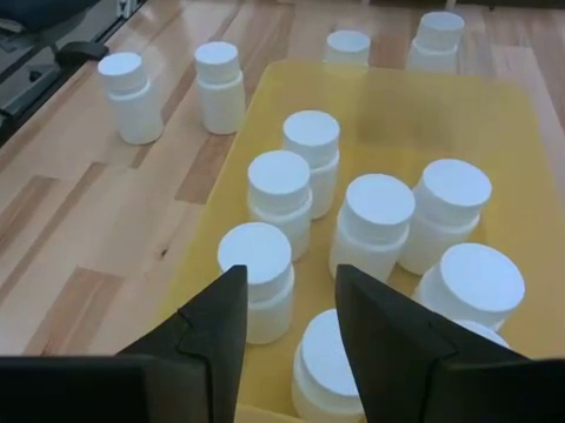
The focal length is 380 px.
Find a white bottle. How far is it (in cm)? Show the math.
Location: (127, 84)
Edges: (116, 53), (148, 142)
Size in pixels = √((148 − 116)² + (142 − 53)²) = 95 px
True size ≈ 7.7 cm
Depth = focal length × true size ÷ size in pixels = 380 × 7.7 ÷ 95 = 30.8 cm
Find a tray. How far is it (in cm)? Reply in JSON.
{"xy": [417, 118], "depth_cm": 30.9}
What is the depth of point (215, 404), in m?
0.07
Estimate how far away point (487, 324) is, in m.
0.17
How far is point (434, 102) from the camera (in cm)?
29.4
